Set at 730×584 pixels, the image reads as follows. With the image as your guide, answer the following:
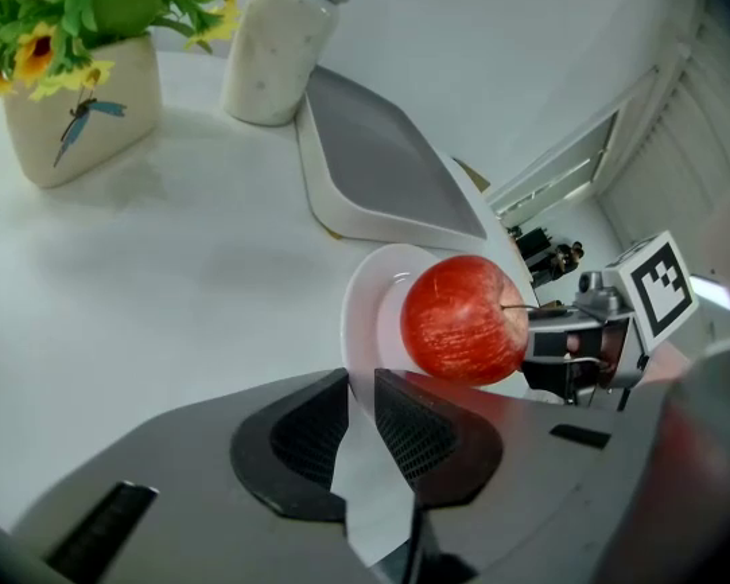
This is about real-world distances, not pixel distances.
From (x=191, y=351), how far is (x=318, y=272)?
3.42 inches

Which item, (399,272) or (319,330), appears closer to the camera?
(319,330)

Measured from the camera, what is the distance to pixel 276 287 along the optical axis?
0.374 ft

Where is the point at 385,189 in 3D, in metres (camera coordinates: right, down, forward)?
(0.023, -0.108, 0.198)

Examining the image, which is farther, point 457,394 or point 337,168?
point 337,168

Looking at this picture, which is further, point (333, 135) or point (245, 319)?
point (333, 135)

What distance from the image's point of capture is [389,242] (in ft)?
0.561

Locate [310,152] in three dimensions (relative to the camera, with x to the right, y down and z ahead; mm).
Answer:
(-45, -115, 142)

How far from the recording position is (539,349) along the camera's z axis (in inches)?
5.31

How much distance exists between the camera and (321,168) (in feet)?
0.421

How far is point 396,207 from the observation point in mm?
197

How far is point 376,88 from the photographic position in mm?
397

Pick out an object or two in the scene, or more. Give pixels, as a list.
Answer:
- apple (463, 320)

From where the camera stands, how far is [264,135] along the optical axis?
0.488ft

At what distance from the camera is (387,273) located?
0.153m

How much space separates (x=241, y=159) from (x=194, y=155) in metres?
0.037

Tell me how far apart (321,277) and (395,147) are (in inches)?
10.13

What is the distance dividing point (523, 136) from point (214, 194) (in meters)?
1.375
